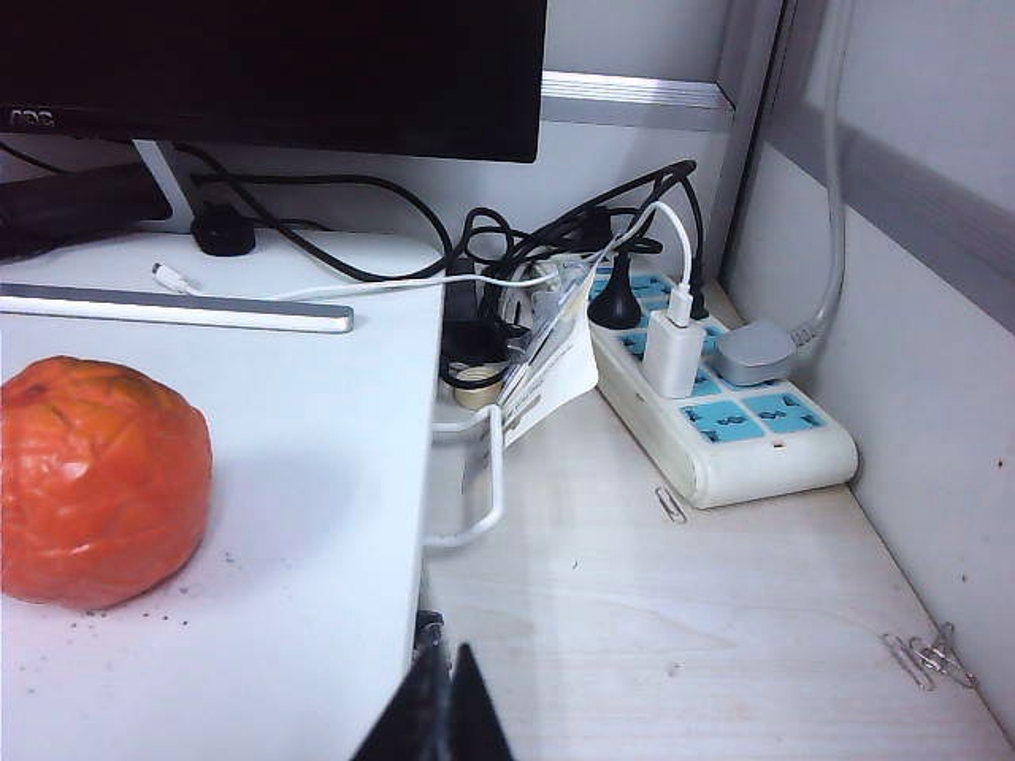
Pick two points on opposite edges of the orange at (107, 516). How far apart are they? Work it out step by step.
Actual size ≈ 7.5 cm
Edges: (107, 362), (107, 608)
Apparent size = 608 - 362 = 246 px
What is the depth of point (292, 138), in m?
0.404
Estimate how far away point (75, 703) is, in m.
0.201
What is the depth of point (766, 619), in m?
0.323
